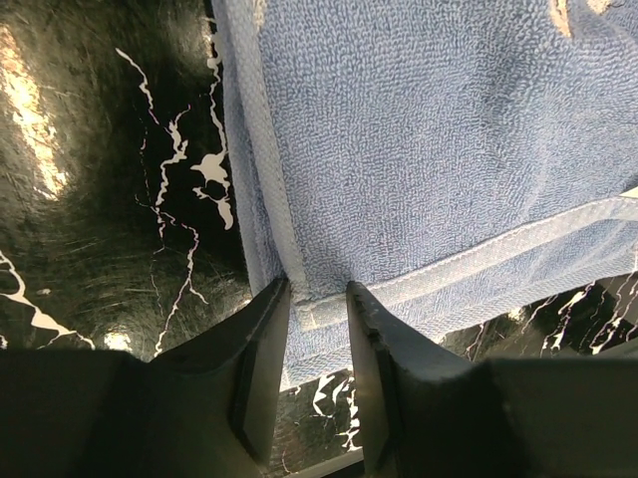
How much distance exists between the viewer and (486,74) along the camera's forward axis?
11.9 cm

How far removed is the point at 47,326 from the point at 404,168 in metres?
0.127

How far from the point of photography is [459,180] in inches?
5.59

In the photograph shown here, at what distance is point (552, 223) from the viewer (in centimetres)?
17.9

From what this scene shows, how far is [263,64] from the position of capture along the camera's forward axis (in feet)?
0.316

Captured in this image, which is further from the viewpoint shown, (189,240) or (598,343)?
(598,343)

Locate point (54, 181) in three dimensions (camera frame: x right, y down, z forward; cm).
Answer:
(-7.2, -1.6, 10.4)

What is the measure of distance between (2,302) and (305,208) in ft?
0.312

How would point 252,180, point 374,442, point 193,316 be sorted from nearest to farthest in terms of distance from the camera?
point 374,442 → point 252,180 → point 193,316

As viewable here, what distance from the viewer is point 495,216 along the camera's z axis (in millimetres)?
160

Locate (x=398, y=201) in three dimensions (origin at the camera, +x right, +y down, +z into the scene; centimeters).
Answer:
(2.7, -1.4, 13.7)

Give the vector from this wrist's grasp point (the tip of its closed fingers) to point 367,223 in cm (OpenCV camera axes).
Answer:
(1.8, -2.6, -1.2)

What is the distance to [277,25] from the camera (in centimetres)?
9.3

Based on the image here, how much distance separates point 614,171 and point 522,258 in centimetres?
5.3

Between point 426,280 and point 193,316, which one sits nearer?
point 193,316

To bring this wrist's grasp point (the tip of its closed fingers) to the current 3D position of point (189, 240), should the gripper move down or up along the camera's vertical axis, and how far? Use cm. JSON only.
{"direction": "up", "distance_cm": 2.0}

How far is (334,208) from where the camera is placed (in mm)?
129

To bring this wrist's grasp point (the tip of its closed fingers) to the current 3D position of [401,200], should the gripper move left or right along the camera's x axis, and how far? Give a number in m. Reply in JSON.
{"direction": "right", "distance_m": 0.030}

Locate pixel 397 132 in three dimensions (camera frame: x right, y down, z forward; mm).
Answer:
(24, -35, 122)

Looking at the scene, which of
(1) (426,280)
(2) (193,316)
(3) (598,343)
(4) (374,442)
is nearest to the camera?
(4) (374,442)

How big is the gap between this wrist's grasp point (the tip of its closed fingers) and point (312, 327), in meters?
0.016

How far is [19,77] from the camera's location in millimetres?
90

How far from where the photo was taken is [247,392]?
7.0cm

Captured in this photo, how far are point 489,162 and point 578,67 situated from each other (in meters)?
0.038

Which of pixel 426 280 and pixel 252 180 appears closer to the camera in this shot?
pixel 252 180
